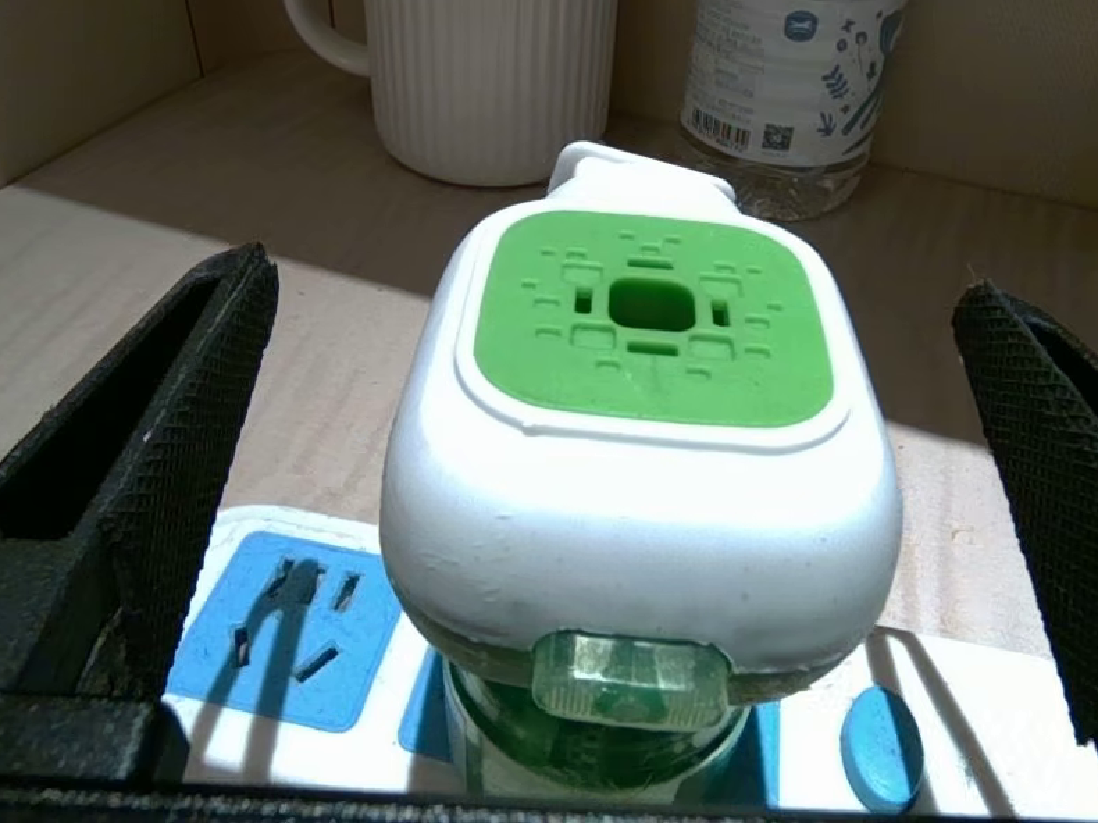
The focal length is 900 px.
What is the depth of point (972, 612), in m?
0.191
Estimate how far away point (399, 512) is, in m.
0.079
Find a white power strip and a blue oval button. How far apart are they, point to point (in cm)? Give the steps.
White power strip: pixel (314, 720), depth ≈ 13.5 cm
Blue oval button: pixel (883, 744), depth ≈ 13.4 cm
Gap across the image ≈ 8.6 cm
Depth gap = 13.5 - 13.4 = 0.1 cm
Distance = sqrt(gap across the image^2 + depth gap^2) = sqrt(8.6^2 + 0.1^2) = 8.6 cm
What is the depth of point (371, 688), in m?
0.139
